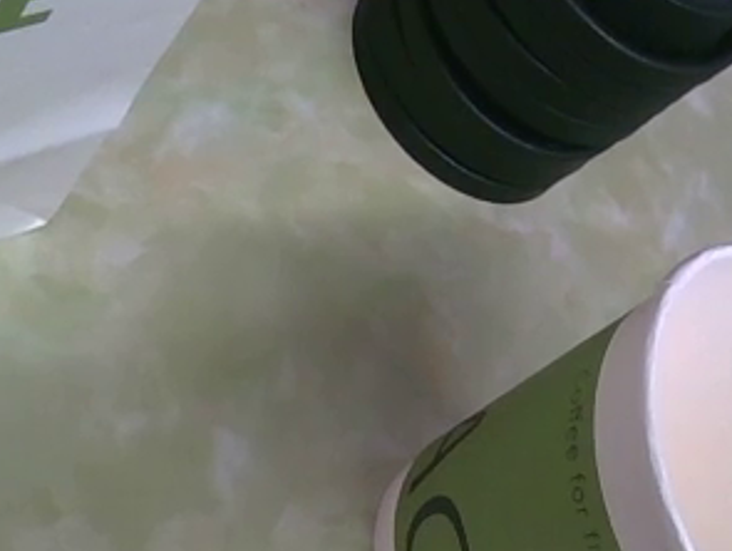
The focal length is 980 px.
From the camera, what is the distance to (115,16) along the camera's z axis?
159 mm

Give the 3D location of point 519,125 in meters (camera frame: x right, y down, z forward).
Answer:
(0.045, -0.043, 0.291)

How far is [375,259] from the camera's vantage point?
0.287 m

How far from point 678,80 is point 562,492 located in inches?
5.30

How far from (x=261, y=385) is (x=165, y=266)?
3.9cm

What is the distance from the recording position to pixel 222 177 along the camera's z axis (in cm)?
27.0

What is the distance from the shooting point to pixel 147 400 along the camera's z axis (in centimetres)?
23.2

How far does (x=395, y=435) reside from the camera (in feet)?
0.873

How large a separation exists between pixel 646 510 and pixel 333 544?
107 mm

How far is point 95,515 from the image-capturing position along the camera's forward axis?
21.5cm

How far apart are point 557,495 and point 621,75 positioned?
0.131 metres

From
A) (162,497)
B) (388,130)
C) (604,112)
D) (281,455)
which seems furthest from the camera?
(388,130)

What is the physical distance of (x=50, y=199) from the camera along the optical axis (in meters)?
0.223

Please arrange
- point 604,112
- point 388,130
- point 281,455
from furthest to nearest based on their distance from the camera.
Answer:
point 388,130 → point 604,112 → point 281,455

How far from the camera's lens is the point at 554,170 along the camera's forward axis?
12.18 inches

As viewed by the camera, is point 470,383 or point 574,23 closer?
point 574,23

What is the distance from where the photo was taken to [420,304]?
28.9 centimetres

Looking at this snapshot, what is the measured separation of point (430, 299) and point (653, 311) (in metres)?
0.126

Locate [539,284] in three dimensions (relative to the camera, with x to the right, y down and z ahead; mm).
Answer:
(57, 3, 319)

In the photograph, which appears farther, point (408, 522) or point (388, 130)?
point (388, 130)

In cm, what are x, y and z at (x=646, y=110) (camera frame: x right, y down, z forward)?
(7.9, -4.6, 28.0)

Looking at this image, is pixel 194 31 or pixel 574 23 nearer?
pixel 574 23

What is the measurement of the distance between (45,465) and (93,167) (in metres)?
0.078
